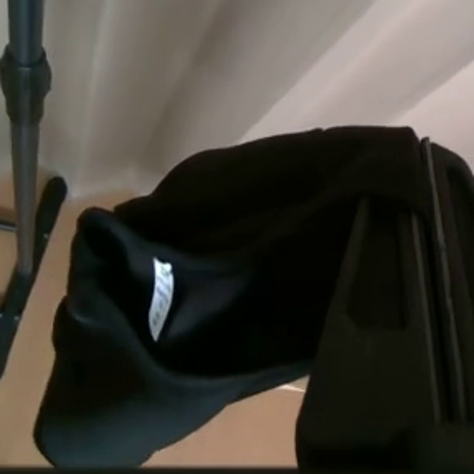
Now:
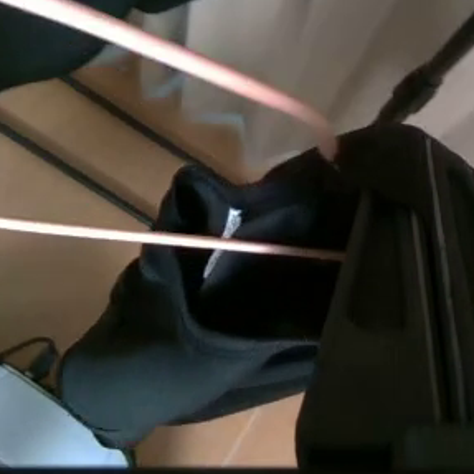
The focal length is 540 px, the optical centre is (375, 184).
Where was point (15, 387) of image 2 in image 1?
out of view
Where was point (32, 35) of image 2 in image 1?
out of view
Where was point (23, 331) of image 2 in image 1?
out of view
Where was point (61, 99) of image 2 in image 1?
out of view
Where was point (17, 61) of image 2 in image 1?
out of view
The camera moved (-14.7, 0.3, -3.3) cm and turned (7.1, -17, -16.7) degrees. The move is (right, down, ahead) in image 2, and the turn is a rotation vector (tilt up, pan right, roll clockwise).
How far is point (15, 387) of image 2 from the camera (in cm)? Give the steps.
In image 1: out of view, so can't triangulate
Depth ≈ 78.4 cm
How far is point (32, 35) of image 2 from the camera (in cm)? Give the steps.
In image 1: out of view, so can't triangulate
Depth ≈ 52.4 cm
